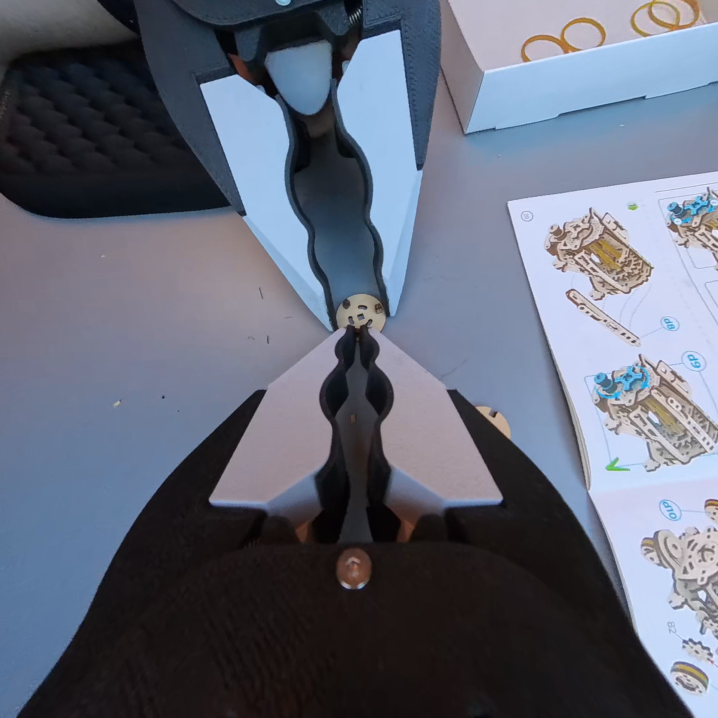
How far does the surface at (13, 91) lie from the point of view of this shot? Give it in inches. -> 7.2 in
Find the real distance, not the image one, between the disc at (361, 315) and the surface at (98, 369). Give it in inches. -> 5.7 in
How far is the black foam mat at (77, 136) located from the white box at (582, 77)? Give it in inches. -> 11.0 in
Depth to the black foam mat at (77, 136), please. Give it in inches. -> 6.8 in
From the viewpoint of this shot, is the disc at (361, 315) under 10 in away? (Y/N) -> Y
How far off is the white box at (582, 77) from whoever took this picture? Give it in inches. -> 6.3 in
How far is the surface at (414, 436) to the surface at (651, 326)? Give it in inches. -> 6.0 in
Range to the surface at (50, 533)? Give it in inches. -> 5.7 in
